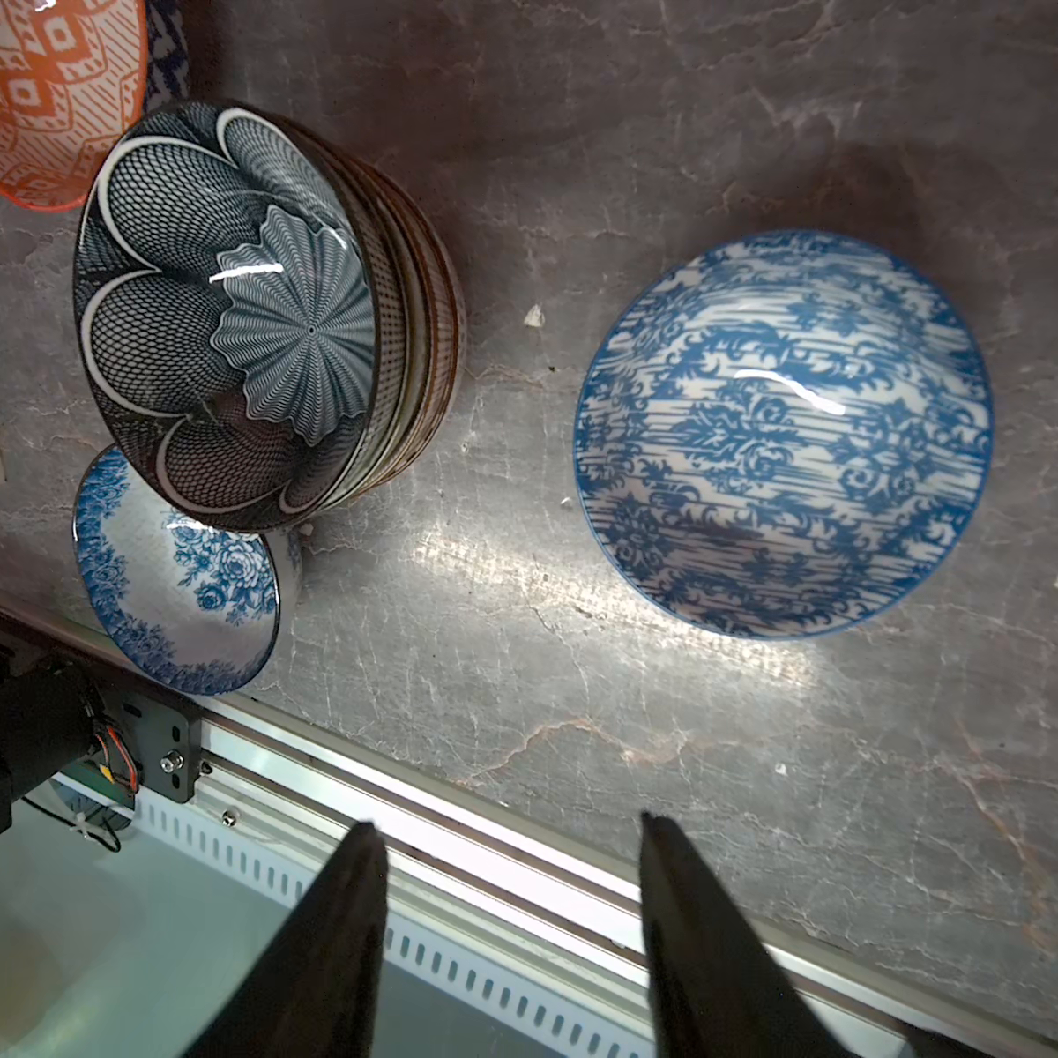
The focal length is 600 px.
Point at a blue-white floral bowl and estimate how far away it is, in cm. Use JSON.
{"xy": [194, 589], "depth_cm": 32.5}
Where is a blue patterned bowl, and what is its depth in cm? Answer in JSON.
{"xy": [782, 428], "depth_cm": 22.4}
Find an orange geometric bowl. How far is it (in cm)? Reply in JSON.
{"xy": [48, 75], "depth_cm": 27.3}
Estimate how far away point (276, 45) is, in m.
0.257
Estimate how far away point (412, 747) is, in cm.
33.0
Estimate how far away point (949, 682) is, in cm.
23.7
